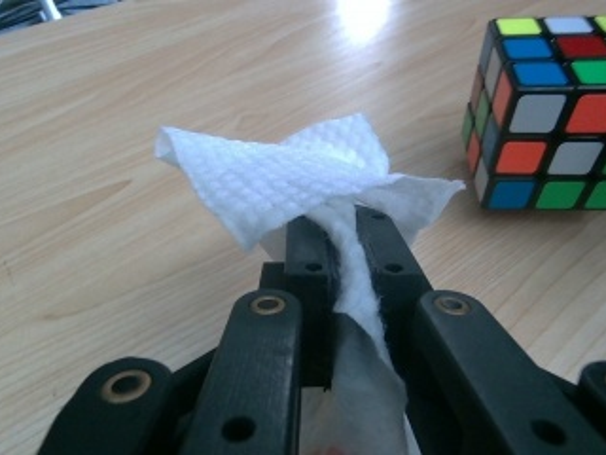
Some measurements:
what depth is the cube near 572,109 at
I need it in mm. A rough figure will do. Write numbers in words. Answer: one hundred thirty-six millimetres
what depth is the white wipe near 303,175 at
I need it in mm. A rough figure will do. Write numbers in words. Answer: ninety-six millimetres
what depth is pixel 413,306 at
I need it in mm. A rough figure will do. Write numbers in words. Answer: seventy-seven millimetres
what depth is pixel 533,31 at
I need it in mm. A rough figure will do. Write numbers in words. Answer: one hundred fifty-eight millimetres
what depth is pixel 355,321 at
I need it in mm. A rough figure will do. Write numbers in words. Answer: seventy-nine millimetres
what depth is pixel 103,65 at
I need it in mm. A rough figure will do. Write numbers in words. Answer: two hundred sixty-eight millimetres
Give me the range from the camera to pixel 366,148. I need it in mm. A rough figure will do. Write numbers in words. Answer: one hundred three millimetres
